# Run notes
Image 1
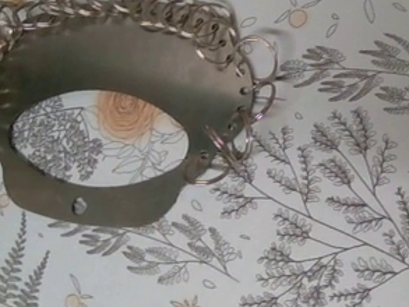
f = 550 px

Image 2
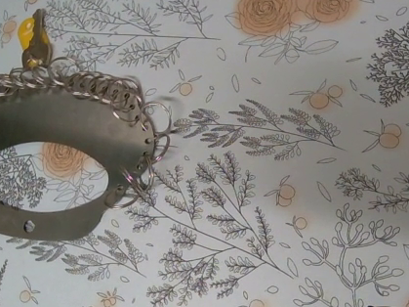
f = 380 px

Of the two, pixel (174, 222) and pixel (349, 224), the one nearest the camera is pixel (349, 224).
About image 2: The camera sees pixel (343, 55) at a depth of 23.8 cm.
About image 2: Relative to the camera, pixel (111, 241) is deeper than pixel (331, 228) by 4.0 cm.
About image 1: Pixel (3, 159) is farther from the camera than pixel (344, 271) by 10.0 cm.
